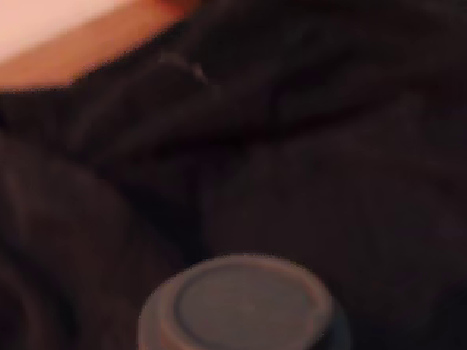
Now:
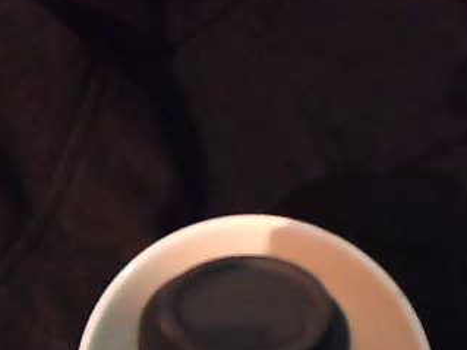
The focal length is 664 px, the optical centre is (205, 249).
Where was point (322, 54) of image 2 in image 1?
[323, 225]
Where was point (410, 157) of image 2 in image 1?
[395, 305]
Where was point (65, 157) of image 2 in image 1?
[111, 295]
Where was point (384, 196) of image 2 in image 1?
[372, 335]
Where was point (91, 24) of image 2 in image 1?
[140, 200]
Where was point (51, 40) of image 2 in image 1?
[108, 207]
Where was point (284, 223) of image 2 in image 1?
hidden
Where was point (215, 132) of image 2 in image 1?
hidden
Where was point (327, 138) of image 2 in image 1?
[325, 288]
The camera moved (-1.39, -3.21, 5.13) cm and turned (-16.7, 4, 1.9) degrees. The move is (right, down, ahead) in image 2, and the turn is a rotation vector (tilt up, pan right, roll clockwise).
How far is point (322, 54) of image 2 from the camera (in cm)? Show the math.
Match in image 1: (323, 225)
Lens distortion: small
Corrected for the turn = (323, 225) rotated by (16.7, -4, -1.9) degrees = (276, 21)
Shift in x = 276 − 322 = -46 px
Pixels from centre = 276 − 205 = 71 px
Depth = (focal length × move right − pixels from centre × move ahead) ÷ shift = (664 × (-1.39) − 71 × 5.13) ÷ (-46) = (-922.96 − 364.23) ÷ (-46) = -1287.19 ÷ (-46) = 28.0 cm
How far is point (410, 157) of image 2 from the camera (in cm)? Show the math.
Match in image 1: (395, 305)
Lens distortion: small
Corrected for the turn = (395, 305) rotated by (16.7, -4, -1.9) degrees = (347, 104)
Shift in x = 347 − 410 = -63 px
Pixels from centre = 347 − 205 = 142 px
Depth = (focal length × move right − pixels from centre × move ahead) ÷ shift = (664 × (-1.39) − 142 × 5.13) ÷ (-63) = (-922.96 − 728.46) ÷ (-63) = -1651.42 ÷ (-63) = 26.2 cm
